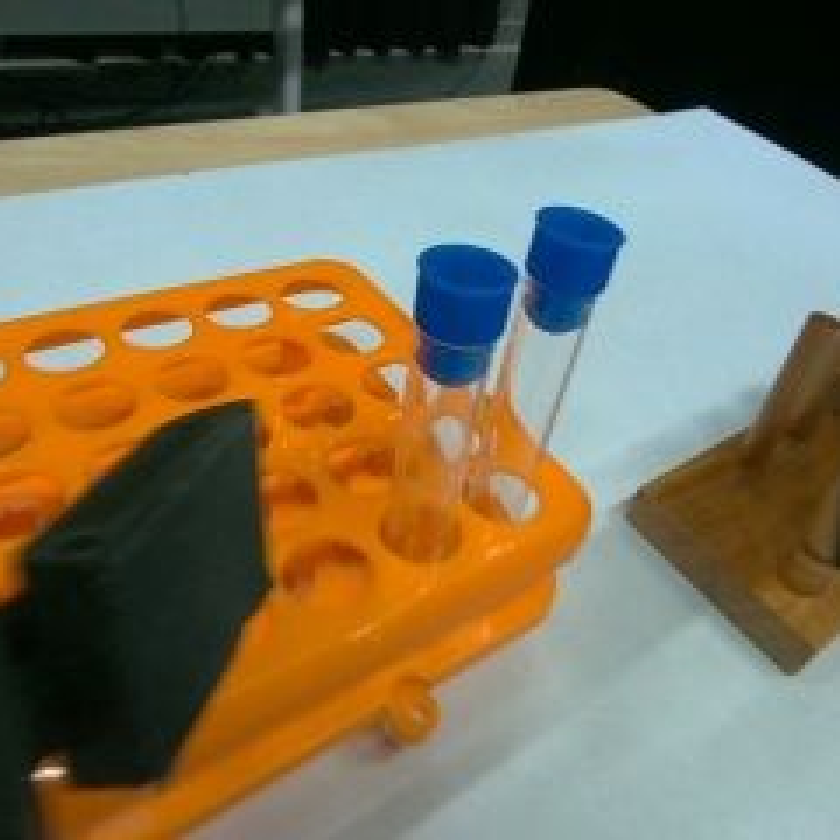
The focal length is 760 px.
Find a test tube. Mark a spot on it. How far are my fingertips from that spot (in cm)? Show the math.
Where the fingertips would meet: at (547, 471), depth ≈ 11.4 cm
Test tube: at (463, 288), depth ≈ 11.7 cm
Forward = object depth − fingertip depth = 11.7 − 11.4 = 0.3 cm
Right of the fingertips ≈ -1.3 cm
Down from the fingertips ≈ -2.8 cm
Distance = √(forward² + right² + down²) = √(0.3² + (-1.3)² + (-2.8)²) = 3.1 cm
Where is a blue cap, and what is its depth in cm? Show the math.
Position in the image: (579, 239)
Edges: (539, 327), (587, 210)
Size in pixels = √((587 − 539)² + (327 − 210)²) = 126 px
Real size ≈ 2.3 cm
Depth = focal length × real size ÷ size in pixels = 760 × 2.3 ÷ 126 = 13.9 cm
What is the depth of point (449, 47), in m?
2.480
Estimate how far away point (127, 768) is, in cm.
6.8
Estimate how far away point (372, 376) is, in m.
0.202
